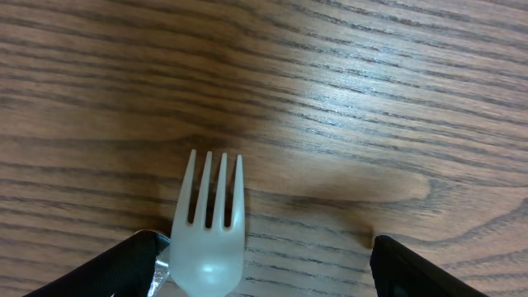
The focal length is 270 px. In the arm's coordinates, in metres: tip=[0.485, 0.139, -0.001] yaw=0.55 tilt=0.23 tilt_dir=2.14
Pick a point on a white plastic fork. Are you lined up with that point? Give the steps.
White plastic fork: at (206, 259)
Where the gripper would land: (262, 237)
Gap right in the image ≈ -0.018 m
Gap up in the image ≈ -0.003 m
Image right, in the arm's axes = (cos(yaw), sin(yaw)) = (cos(0.55), sin(0.55)) = (0.853, 0.523)
Image up, in the arm's axes = (-sin(yaw), cos(yaw)) = (-0.523, 0.853)
Move = gap right · image right + gap up · image up = -0.018 · (0.853, 0.523) + (-0.003) · (-0.523, 0.853) = (-0.014, -0.012) m
New position = tip + move = (0.485, 0.139) + (-0.014, -0.012) = (0.471, 0.127) m
Length of the move = √((-0.014)² + (-0.012)²) = 0.018 m
Lined up (within 0.02 m)? 0.018 < 0.02, so yes
